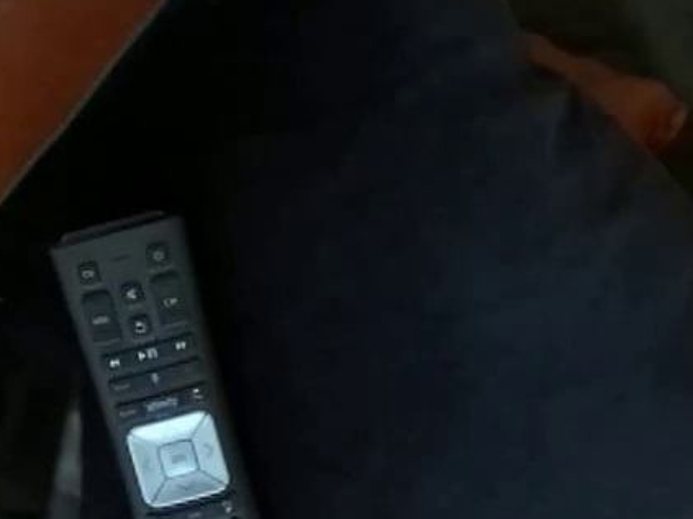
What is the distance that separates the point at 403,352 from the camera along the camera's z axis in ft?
1.579

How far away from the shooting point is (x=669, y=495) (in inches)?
22.09

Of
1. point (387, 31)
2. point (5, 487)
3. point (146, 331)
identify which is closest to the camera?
point (5, 487)

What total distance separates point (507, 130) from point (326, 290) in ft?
0.319

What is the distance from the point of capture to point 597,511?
54.3 centimetres

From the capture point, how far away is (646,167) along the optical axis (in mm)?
565

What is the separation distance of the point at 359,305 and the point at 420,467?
0.075m

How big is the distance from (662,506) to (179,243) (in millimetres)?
262

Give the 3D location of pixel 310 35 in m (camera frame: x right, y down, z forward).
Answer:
(-0.015, -0.085, 0.463)

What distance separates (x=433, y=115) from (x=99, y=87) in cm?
13.3

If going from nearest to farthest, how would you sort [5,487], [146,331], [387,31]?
[5,487] → [146,331] → [387,31]

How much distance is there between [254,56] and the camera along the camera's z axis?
461 mm

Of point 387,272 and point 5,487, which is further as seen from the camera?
point 387,272

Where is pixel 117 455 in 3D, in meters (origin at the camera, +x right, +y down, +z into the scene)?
(-0.089, 0.077, 0.458)

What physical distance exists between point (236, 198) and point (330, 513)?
5.27 inches

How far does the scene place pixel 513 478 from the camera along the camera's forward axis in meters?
0.516

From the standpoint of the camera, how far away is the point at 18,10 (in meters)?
0.612

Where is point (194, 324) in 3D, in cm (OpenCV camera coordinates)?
(-5.7, 2.4, 44.3)

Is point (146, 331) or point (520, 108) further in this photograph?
point (520, 108)

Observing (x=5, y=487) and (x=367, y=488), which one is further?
(x=367, y=488)

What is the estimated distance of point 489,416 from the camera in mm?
502

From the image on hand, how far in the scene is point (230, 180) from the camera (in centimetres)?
45.9

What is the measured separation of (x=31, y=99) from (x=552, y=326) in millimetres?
272
